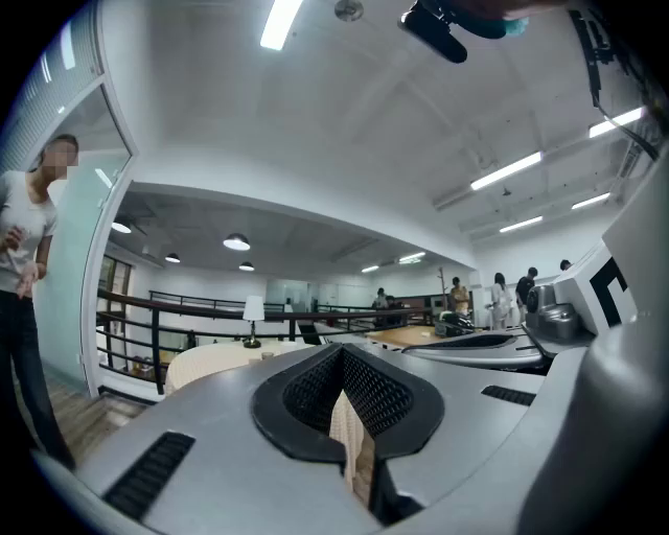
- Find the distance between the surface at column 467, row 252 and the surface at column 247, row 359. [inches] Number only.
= 228.9
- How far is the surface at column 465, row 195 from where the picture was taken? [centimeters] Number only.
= 289.8
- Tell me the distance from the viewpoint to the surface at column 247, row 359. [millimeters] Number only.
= 743
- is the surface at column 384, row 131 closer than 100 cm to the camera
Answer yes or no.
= no
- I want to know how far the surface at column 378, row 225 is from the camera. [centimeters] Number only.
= 229.1
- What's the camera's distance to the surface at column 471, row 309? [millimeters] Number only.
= 4381
